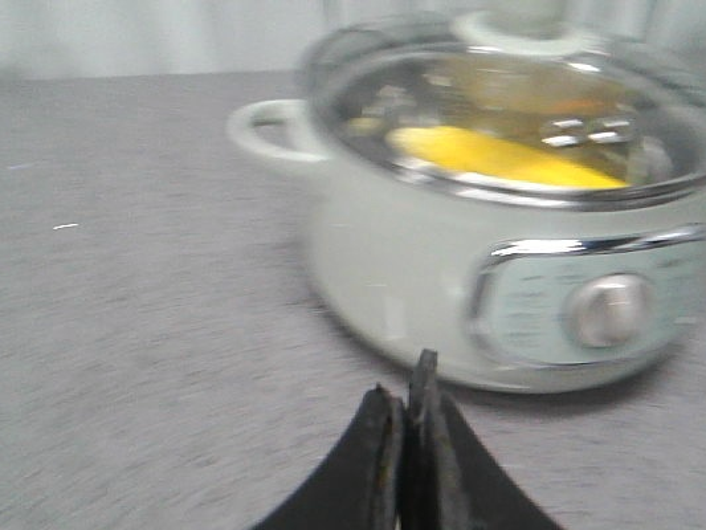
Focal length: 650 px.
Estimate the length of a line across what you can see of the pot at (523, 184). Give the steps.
Real span ≈ 25.1 cm
Opposite edges: (244, 107), (705, 267)
Span in pixels = √((705 − 244)² + (267 − 107)²) = 488 px
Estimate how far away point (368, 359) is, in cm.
37.9
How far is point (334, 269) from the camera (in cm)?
34.9
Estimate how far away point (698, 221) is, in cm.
30.0
